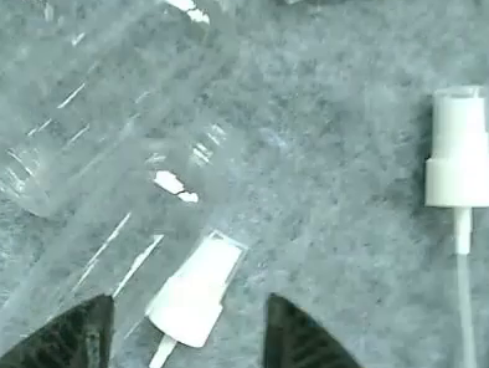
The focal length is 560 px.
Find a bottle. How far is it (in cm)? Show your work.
Location: (139, 61)
Edge pixels: (88, 23), (163, 116)
Apparent size = √((163 − 88)² + (116 − 23)²) = 119 px
Physical size ≈ 4.5 cm
Distance from the camera = focal length × physical size / apparent size = 560 × 4.5 / 119 = 21.2 cm
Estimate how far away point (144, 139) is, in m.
0.212
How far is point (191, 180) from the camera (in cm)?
21.2
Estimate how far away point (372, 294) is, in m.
0.210
